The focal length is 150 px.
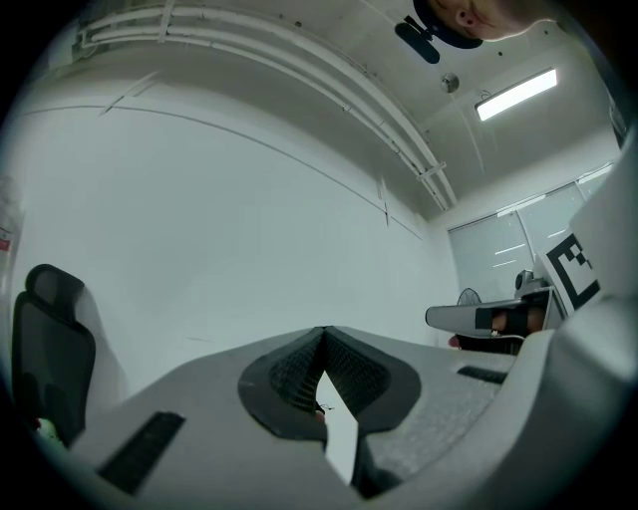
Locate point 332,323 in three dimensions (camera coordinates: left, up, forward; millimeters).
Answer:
(-68, -373, 767)

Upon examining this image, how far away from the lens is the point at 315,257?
32.07 inches

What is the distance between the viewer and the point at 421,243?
177.9 cm

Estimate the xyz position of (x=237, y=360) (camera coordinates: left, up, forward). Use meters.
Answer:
(0.041, -0.053, 0.060)

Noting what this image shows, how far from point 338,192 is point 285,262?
0.680 meters

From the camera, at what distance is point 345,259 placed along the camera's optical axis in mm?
934

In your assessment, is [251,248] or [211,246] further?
[251,248]

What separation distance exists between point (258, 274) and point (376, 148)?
7.489 ft

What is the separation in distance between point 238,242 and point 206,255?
144 mm

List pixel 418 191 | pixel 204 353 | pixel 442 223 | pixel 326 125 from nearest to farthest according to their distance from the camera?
pixel 204 353 → pixel 326 125 → pixel 442 223 → pixel 418 191

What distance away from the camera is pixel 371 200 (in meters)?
1.298

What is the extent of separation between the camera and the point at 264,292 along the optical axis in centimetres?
62.4

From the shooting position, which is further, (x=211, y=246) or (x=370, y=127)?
(x=370, y=127)

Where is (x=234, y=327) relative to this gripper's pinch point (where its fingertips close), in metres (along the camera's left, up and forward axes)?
(0.346, -0.239, 0.411)

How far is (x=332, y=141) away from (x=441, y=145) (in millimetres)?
2058

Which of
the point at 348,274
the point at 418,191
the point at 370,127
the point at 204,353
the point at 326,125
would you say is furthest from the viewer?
the point at 418,191

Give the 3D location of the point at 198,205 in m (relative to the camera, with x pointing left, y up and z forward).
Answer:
(0.529, 0.213, 0.541)

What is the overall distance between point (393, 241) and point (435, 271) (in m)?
1.202

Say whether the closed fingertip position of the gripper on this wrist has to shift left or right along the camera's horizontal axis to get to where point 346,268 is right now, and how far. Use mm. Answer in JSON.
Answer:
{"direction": "right", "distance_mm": 157}

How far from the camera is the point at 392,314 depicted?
1.076m

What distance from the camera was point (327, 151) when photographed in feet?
3.782

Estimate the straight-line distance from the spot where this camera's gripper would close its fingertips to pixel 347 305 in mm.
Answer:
798

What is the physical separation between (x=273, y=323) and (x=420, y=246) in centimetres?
191.1

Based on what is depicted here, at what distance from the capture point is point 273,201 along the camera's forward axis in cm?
75.5

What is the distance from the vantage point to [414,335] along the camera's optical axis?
121.3cm

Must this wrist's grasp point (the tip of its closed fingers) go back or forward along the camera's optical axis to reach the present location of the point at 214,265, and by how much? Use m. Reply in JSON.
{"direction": "forward", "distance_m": 0.427}

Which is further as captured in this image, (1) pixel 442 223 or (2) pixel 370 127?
(1) pixel 442 223
